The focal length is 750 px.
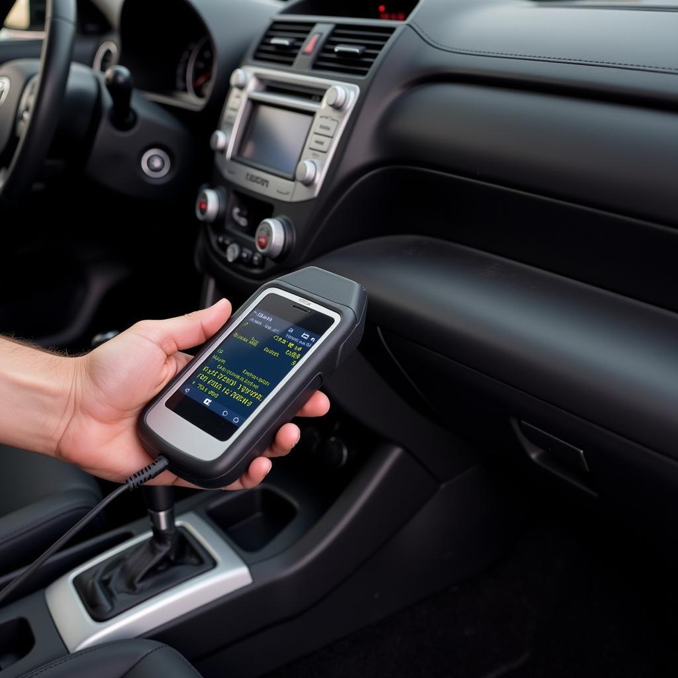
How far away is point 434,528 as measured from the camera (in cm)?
126

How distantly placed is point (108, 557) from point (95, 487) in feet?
0.32

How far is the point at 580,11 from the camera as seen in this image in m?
0.90

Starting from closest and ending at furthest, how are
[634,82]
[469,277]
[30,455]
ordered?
[634,82] → [469,277] → [30,455]

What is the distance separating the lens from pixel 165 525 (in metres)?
0.97

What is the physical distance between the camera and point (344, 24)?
43.6 inches

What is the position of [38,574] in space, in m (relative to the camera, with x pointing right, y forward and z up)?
(-0.41, 1.02, -0.32)

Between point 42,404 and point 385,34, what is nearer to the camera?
point 42,404

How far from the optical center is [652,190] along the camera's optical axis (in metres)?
0.73

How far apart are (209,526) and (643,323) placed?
27.1 inches

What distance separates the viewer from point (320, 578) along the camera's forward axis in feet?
3.68

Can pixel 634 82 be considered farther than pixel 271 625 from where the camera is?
No

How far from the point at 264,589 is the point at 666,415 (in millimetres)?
625

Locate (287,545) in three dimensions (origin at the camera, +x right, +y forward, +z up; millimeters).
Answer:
(-76, 1114, -307)

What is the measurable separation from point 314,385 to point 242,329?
127mm

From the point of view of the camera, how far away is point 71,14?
1.11m

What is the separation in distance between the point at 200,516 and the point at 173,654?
41 cm

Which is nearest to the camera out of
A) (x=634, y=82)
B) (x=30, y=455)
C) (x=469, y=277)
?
(x=634, y=82)

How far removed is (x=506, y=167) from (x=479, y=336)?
0.66 ft

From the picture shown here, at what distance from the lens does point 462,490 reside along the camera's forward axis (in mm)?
1259

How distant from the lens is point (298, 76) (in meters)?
1.12

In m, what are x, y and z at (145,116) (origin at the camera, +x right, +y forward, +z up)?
(-0.36, 1.39, 0.41)
